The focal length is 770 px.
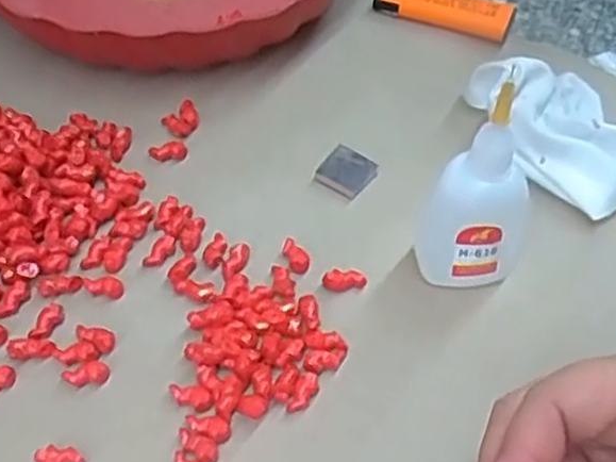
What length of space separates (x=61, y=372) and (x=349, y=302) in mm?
125

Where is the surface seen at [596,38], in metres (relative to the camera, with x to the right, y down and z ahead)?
(0.171, -0.114, 0.465)

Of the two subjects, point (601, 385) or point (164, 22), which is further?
point (164, 22)

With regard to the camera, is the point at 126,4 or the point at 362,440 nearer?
the point at 362,440

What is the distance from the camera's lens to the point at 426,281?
34.5 cm

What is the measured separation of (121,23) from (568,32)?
263mm

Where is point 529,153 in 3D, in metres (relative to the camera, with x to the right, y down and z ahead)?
(0.109, -0.038, 0.383)

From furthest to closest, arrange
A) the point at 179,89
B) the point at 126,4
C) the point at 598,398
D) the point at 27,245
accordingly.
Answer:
1. the point at 126,4
2. the point at 179,89
3. the point at 27,245
4. the point at 598,398

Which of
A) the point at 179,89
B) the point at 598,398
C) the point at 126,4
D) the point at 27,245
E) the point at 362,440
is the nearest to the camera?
the point at 598,398

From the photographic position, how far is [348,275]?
13.38 inches

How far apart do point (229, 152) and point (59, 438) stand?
0.169 m

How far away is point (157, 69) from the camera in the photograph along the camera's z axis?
406mm

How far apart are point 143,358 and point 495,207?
157 mm

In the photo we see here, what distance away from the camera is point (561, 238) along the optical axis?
0.361 meters

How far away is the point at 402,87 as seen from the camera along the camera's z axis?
16.98 inches

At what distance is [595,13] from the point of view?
479 mm

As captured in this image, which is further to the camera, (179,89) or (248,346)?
(179,89)

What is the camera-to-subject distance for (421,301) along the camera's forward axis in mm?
343

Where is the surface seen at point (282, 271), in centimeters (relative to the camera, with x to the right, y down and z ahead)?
(-1.1, 1.8, 34.1)

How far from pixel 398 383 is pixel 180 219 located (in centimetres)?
12.4

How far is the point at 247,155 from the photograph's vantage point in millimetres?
398

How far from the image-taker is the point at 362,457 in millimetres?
298

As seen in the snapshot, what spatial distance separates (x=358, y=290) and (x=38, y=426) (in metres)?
0.145
